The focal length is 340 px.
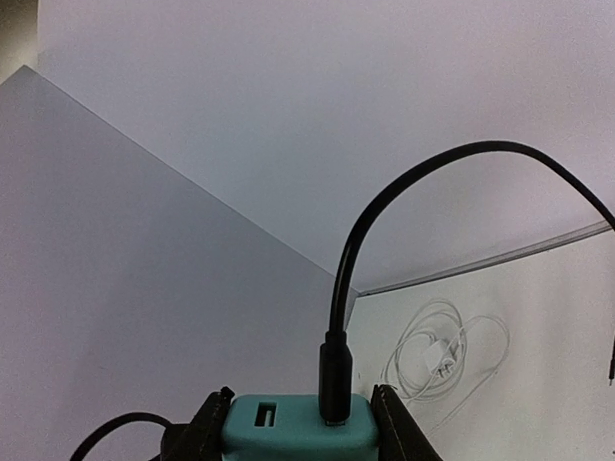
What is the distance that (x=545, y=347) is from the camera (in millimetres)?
372

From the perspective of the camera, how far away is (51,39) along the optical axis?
453 millimetres

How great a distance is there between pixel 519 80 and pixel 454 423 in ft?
1.513

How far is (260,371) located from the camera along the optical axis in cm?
65.1

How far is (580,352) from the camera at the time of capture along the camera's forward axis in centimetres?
32.2

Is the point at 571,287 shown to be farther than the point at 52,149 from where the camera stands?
No

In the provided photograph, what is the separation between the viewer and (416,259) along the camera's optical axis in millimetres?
652

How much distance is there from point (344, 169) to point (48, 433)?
66.4 centimetres

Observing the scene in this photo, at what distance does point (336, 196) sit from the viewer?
58.1 cm

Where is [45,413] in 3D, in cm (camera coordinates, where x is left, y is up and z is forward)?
(43.4, -30.4, 39.8)

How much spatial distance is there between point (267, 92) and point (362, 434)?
1.470 feet

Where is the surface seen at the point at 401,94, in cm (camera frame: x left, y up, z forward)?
(-11.3, 16.3, 38.2)

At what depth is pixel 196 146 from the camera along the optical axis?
23.39 inches

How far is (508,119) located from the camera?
0.348 meters

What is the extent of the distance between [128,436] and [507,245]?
734 mm

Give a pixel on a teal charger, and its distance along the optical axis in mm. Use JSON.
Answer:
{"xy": [299, 433], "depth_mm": 71}

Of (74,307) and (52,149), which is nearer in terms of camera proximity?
(74,307)

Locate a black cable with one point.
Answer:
[380, 201]

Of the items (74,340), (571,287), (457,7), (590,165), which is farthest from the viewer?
(74,340)
